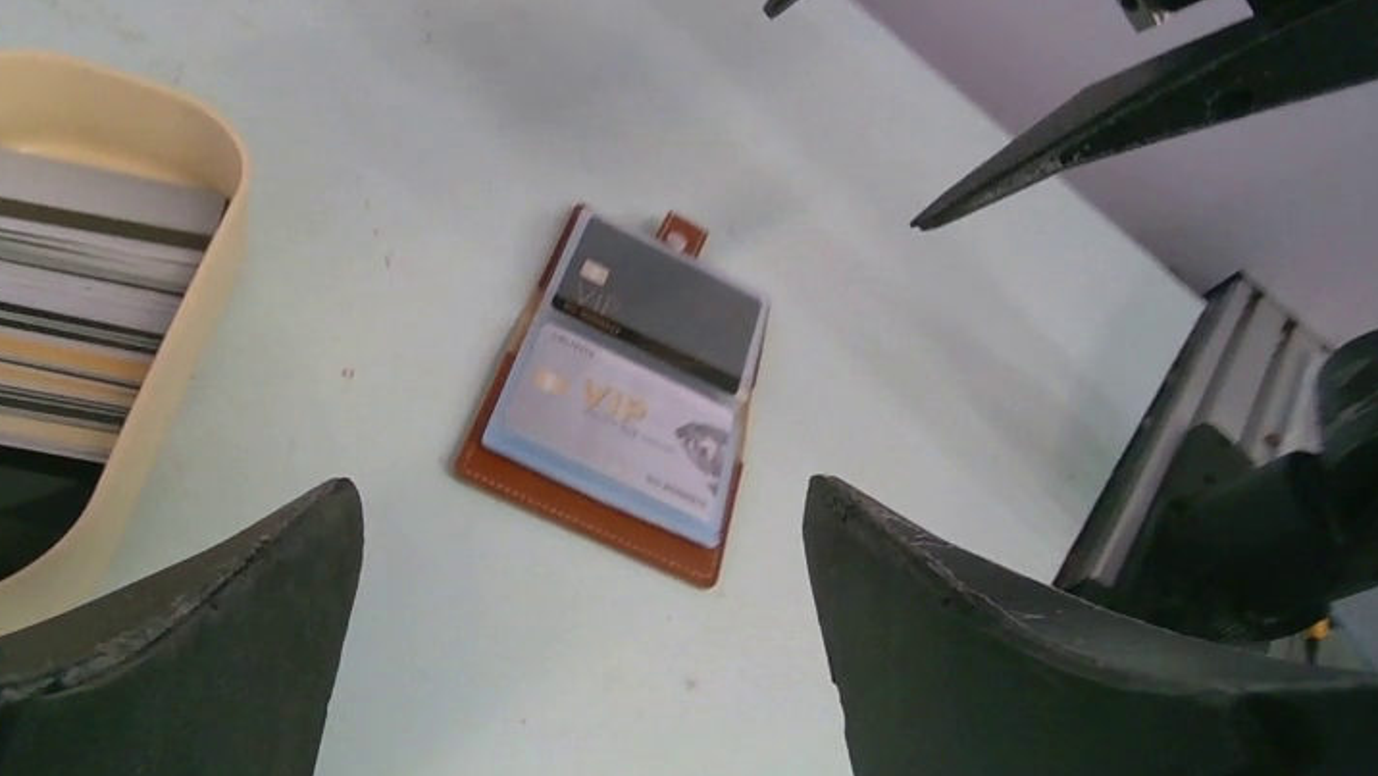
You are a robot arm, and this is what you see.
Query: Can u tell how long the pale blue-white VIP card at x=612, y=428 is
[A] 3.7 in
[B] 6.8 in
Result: [A] 3.7 in
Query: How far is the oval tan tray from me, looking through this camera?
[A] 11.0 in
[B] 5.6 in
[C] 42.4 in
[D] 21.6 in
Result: [A] 11.0 in
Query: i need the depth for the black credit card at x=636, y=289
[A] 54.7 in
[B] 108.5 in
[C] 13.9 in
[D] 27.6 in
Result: [C] 13.9 in
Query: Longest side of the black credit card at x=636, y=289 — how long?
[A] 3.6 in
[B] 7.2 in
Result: [A] 3.6 in
